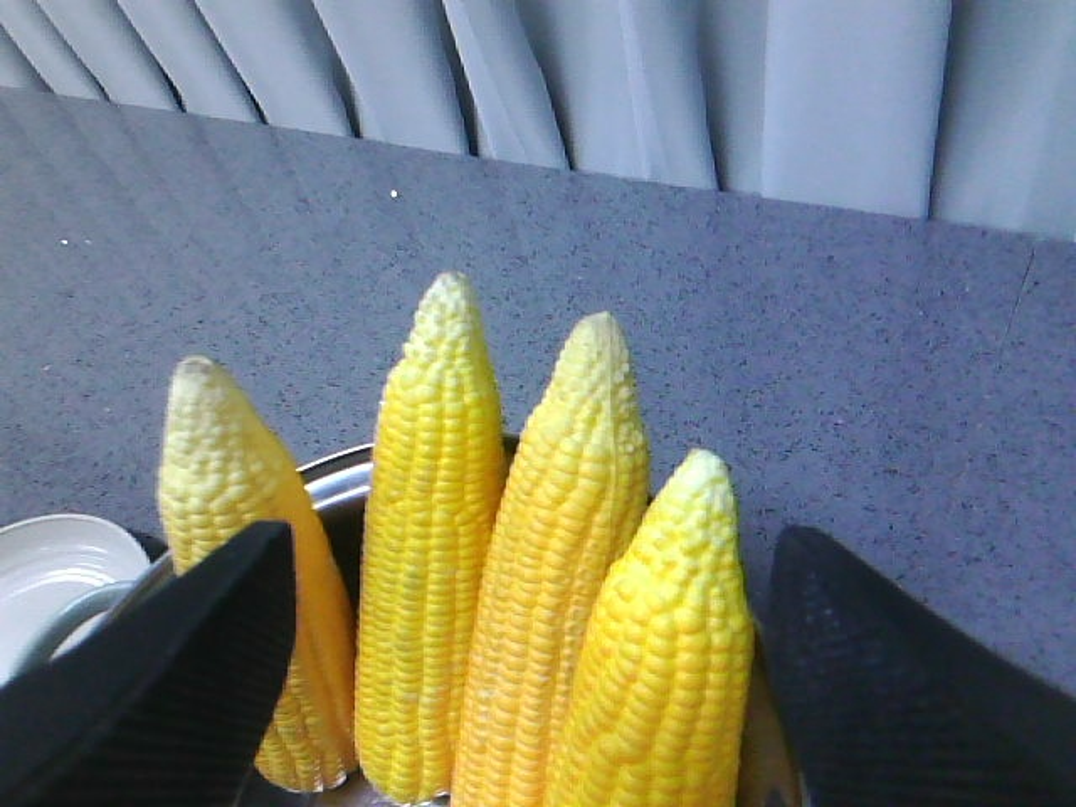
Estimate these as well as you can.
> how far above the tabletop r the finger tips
The drop is 26.7 cm.
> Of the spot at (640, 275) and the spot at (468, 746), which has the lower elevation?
The spot at (640, 275) is lower.
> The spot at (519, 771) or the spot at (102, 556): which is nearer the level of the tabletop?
It's the spot at (102, 556).
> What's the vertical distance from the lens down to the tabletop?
The camera is at 37.4 cm.
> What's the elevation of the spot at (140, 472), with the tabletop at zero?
It's 0.0 cm up.
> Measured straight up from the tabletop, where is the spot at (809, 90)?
Its height is 9.9 cm.
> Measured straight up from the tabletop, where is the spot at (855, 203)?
Its height is 2.3 cm.
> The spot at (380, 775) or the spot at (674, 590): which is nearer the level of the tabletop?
It's the spot at (380, 775).
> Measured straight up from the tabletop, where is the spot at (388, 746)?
It's 9.6 cm up.
